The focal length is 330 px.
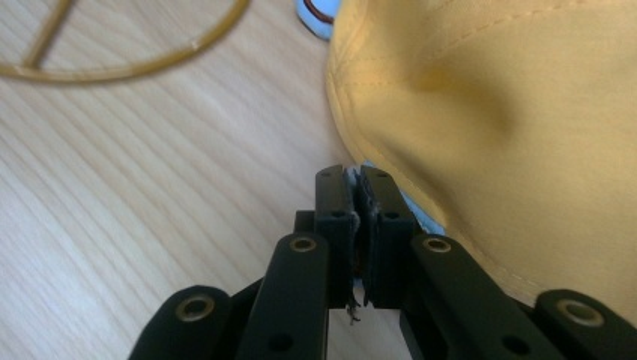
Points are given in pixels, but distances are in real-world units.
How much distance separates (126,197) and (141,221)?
0.01 metres

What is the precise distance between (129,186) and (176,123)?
0.108ft

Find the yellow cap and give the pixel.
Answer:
[513, 113]

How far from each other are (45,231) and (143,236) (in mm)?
33

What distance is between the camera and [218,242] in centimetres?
12.6

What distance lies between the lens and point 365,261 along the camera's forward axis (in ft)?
0.28

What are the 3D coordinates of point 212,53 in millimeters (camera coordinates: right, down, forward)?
(-51, -62, 158)

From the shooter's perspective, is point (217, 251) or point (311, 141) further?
point (311, 141)

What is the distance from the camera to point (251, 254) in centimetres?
12.7

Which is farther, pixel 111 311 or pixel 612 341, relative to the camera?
pixel 111 311

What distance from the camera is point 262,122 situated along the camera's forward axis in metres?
0.15

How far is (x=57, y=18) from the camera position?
0.495ft

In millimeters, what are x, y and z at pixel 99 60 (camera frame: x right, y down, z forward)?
(-98, -54, 146)

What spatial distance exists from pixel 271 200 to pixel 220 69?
70 millimetres

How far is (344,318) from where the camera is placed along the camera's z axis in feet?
0.40

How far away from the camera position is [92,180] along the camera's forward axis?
0.413 ft

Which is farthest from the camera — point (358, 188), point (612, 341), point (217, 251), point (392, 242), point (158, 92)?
point (158, 92)

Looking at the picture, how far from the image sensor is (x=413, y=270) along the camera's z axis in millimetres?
70
